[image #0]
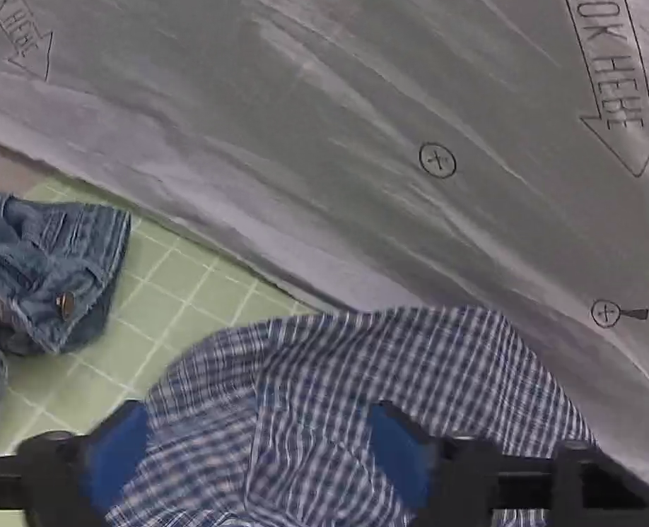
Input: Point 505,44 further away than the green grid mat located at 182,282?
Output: No.
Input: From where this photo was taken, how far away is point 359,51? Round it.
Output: 13 inches.
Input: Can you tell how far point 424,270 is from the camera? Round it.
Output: 17 inches.
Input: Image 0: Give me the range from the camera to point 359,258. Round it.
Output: 17 inches.
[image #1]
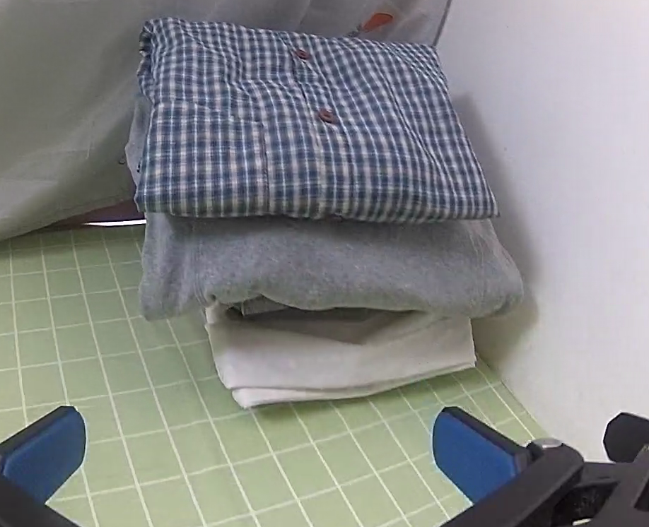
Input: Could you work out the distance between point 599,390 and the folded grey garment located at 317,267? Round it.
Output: 12 inches.
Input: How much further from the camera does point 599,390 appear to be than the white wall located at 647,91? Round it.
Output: 3 inches.
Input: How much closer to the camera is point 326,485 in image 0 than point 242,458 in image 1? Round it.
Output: 4 inches.
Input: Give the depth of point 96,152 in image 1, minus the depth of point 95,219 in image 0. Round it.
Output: 4 inches.
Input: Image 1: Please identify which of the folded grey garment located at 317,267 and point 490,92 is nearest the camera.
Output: The folded grey garment located at 317,267.
